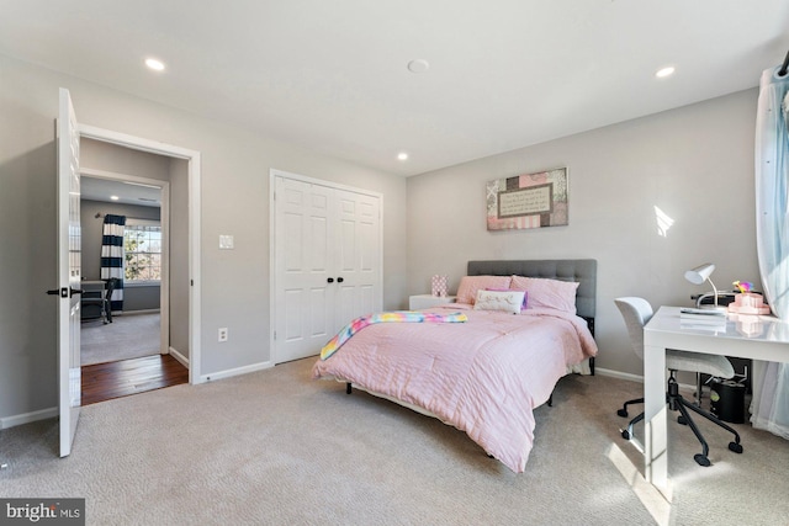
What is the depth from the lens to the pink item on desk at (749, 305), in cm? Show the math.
Edge pixels: (727, 306), (770, 309)
Real span across the line of sight ≈ 28.4 cm
Span in the image = sqrt((770 - 727)^2 + (309 - 306)^2) = 43 px
Focal length ≈ 330 px
Distance = focal length * real span / span in the image = 330 * 28.4 / 43 = 218.0 cm
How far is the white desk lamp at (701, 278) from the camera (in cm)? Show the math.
Edge pixels: (714, 264), (714, 307)
Real span across the line of sight ≈ 27.5 cm
Span in the image = 307 - 264 = 43 px
Distance = focal length * real span / span in the image = 330 * 27.5 / 43 = 211.0 cm
